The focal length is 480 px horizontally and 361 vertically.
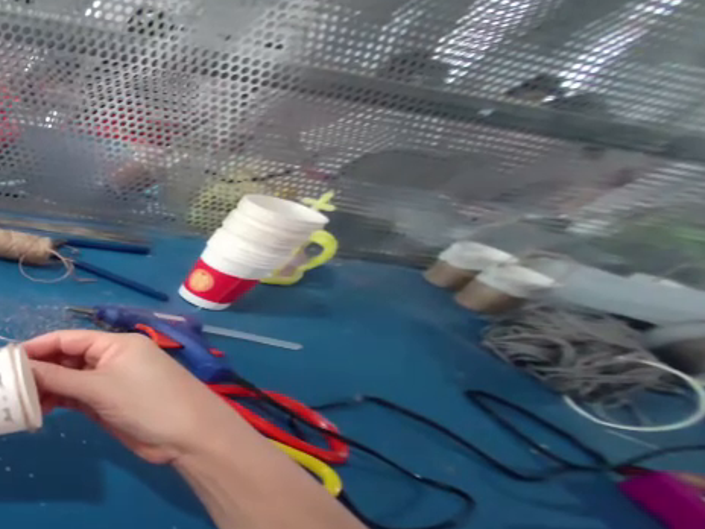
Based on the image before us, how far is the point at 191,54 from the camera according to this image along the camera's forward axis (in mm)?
2480

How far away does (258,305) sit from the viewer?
2.097 feet

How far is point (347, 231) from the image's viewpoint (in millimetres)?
1002

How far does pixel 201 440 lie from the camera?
0.738 ft

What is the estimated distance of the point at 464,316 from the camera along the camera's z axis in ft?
2.823

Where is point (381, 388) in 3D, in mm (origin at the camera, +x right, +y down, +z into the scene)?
(39, 144, 561)

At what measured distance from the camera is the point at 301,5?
105.67 inches

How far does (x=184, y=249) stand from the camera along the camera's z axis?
692 mm

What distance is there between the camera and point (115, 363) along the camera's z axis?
0.238 m

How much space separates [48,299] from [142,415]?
0.846 feet

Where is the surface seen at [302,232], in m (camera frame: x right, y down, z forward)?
(-0.023, -0.041, 0.542)

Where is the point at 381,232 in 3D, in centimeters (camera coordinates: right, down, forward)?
(5.8, -6.9, 104.2)

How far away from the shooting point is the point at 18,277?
0.431 m
